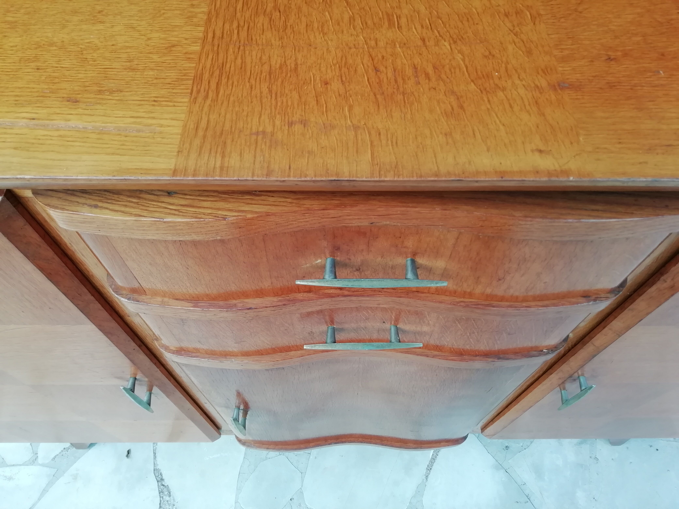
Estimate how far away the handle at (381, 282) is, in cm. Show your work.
Opposite edges: (295, 281), (448, 283)
Physical size ≈ 12.6 cm
Apparent size = √((448 − 295)² + (283 − 281)²) = 153 px
Focal length ≈ 510 px
Depth = focal length × physical size ÷ apparent size = 510 × 12.6 ÷ 153 = 42.0 cm
